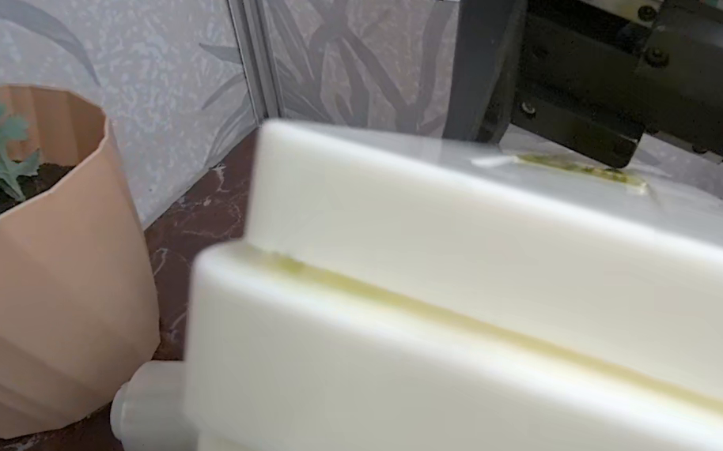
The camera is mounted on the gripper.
What depth does the camera see the point at (712,83) at, in meters? Roughly 0.151 meters.
Judge whether the point at (171,260) lies more than 1 meter away from the camera. True or false? False.
What distance separates the point at (116,375) from the camera, in meters? Roughly 0.460 meters.
Which is at a greater distance from the camera, the point at (347,107) or the point at (204,312)? The point at (347,107).
Give me the range from the camera to the point at (327,167). Report lengths in meters. Roughly 0.063 meters.
Estimate depth: the point at (59,5). Report lengths in meters. Roughly 0.588 meters.
I'm wondering how far the point at (116,375) is from the point at (59,5). Report lengths in meters. Roughly 0.338 meters.
